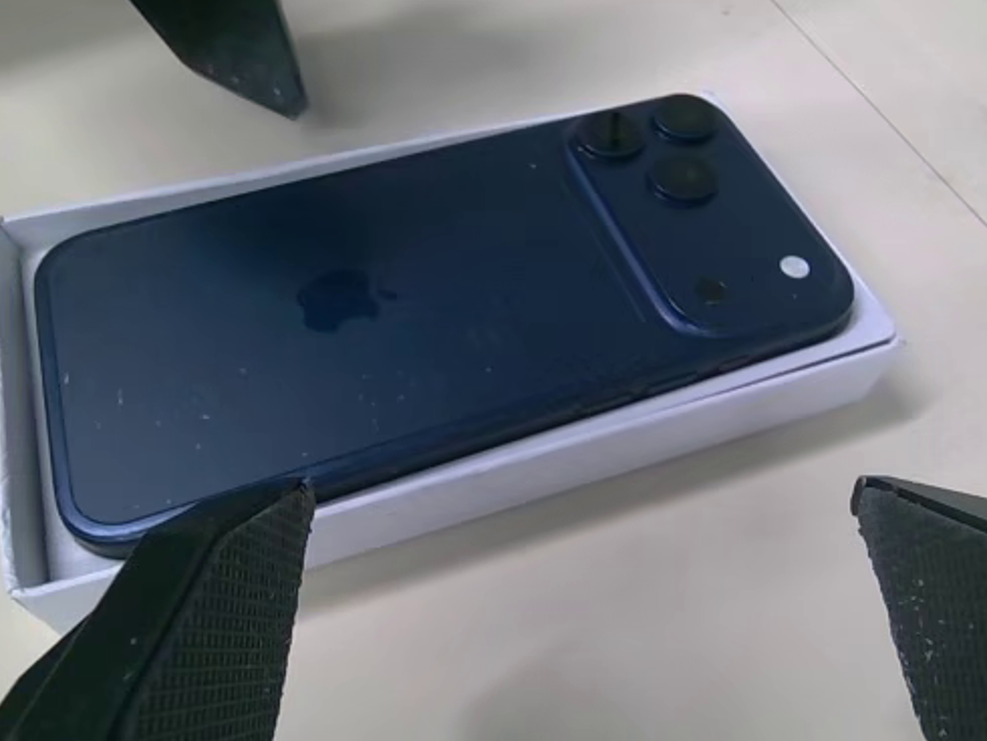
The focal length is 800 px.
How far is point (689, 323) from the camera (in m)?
0.16
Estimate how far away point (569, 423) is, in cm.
15.4
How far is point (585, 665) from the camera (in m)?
0.15
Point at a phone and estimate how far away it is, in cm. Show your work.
Position in the image: (357, 329)
Endpoints: (45, 409), (801, 212)
Apparent size = √((801 − 45)² + (409 − 212)²) = 781 px
Actual size ≈ 16.3 cm
Depth = focal length × actual size ÷ apparent size = 800 × 16.3 ÷ 781 = 16.7 cm
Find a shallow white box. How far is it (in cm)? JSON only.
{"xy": [57, 580], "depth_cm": 13.4}
